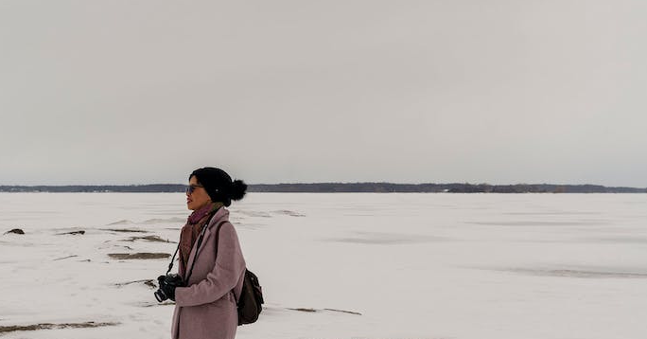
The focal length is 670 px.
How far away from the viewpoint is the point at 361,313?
1233 cm

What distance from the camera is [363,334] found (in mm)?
10396

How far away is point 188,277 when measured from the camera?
445 cm

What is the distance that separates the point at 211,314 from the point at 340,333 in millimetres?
6246

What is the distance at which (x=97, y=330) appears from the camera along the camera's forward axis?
10.0m

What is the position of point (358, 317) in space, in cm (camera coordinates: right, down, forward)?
(60, 259, 1186)

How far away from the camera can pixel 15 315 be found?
11.1 m

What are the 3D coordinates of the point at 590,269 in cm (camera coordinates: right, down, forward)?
(746, 282, 1988)

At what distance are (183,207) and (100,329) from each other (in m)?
67.8

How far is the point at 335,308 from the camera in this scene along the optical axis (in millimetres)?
12944

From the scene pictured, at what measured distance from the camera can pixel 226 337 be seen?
14.6 ft

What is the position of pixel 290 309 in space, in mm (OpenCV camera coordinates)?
(-599, 2575, 12378)

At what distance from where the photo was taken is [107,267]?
17266 millimetres

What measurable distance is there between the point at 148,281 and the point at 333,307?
14.3 feet

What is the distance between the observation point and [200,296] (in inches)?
169
